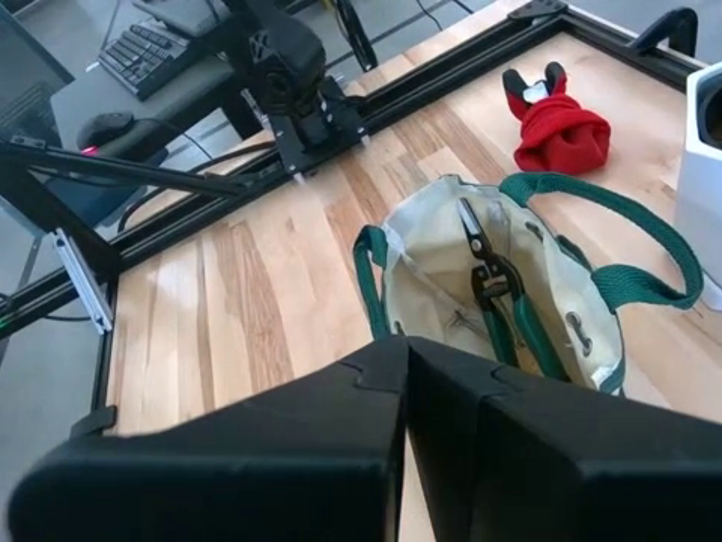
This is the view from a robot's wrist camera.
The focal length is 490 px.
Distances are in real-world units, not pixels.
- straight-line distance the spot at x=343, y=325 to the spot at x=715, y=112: 345mm
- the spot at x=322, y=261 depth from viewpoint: 570mm
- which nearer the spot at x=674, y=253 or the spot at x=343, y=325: the spot at x=674, y=253
